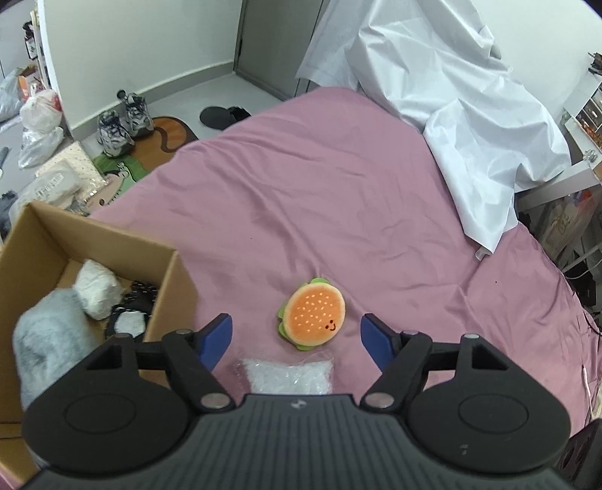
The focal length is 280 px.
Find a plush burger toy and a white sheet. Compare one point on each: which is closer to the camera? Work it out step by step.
Plush burger toy: pixel (313, 314), depth ≈ 23.1 cm
White sheet: pixel (452, 91), depth ≈ 47.4 cm
Depths: 23.1 < 47.4
Answer: plush burger toy
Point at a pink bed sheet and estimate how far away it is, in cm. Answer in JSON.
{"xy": [339, 196], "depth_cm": 33.6}
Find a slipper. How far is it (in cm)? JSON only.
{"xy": [222, 115], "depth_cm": 99.7}
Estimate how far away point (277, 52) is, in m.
1.084
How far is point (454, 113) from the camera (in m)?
0.452
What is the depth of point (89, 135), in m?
0.888
